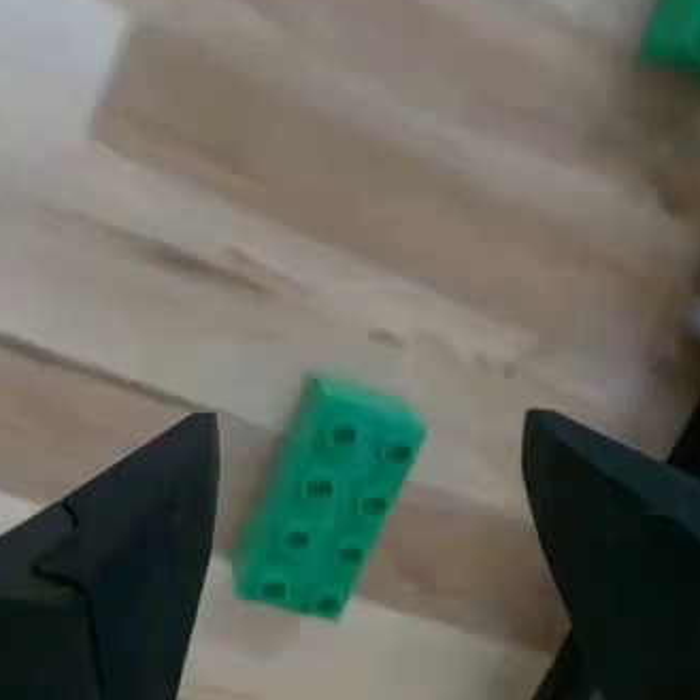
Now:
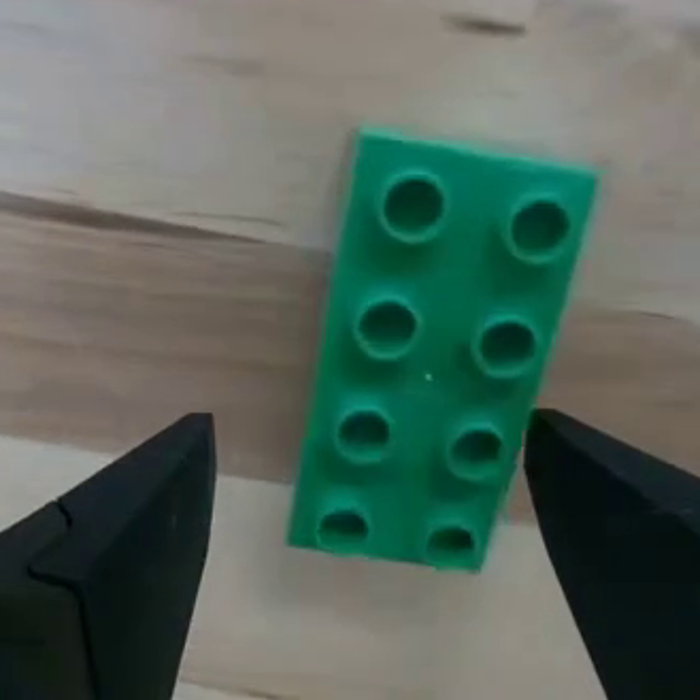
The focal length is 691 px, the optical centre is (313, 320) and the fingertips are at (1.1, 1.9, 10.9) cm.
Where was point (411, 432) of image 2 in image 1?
[319, 543]
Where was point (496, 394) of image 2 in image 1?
[365, 530]
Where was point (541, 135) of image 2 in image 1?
[404, 396]
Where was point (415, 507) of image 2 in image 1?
[313, 583]
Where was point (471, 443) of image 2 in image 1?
[348, 553]
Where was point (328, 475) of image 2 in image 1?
[270, 561]
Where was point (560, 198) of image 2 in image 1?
[409, 443]
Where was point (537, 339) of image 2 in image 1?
[387, 506]
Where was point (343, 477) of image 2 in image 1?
[279, 563]
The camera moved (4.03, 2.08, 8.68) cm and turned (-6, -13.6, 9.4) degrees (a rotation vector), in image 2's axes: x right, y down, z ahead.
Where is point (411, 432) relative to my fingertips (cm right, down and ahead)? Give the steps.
In image 1: (319, 543)
Lens distortion: small
Without the rotation = (319, 543) rotated by (6, 13.6, -9.4) degrees = (515, 454)
Parallax in x = 515 - 411 = 104 px
Pixels from centre = 515 - 313 = 202 px
Depth = (focal length · move right - pixels from centre · move ahead) / parallax = (691 · 4.03 - 202 · 8.68) / 104 = (2784.73 - 1753.36) / 104 = 1031.37 / 104 = 9.9 cm
Right of the camera = (x - centre x) · depth / focal length = (411 - 313) · 9.9 / 691 = 1.4 cm
Down from the camera = (y - centre y) · depth / focal length = (432 - 320) · 9.9 / 691 = 1.6 cm
From the fingertips = (right, down, depth) - fingertips = (1.4, 1.6, 9.9) - (1.1, 1.9, 10.9) = (0.3, -0.3, -1.0) cm
Between the fingers? yes
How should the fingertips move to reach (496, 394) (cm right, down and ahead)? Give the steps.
In image 1: (365, 530)
Lens distortion: small
Without the rotation = (365, 530) rotated by (6, 13.6, -9.4) degrees = (561, 437)
Parallax in x = 561 - 496 = 65 px
Pixels from centre = 561 - 313 = 248 px
Depth = (focal length · move right - pixels from centre · move ahead) / parallax = (691 · 4.03 - 248 · 8.68) / 65 = (2784.73 - 2152.64) / 65 = 632.09 / 65 = 9.7 cm
Right of the camera = (x - centre x) · depth / focal length = (496 - 313) · 9.7 / 691 = 2.6 cm
Down from the camera = (y - centre y) · depth / focal length = (394 - 320) · 9.7 / 691 = 1.0 cm
From the fingertips = (right, down, depth) - fingertips = (2.6, 1.0, 9.7) - (1.1, 1.9, 10.9) = (1.5, -0.9, -1.2) cm
Between the fingers? maybe
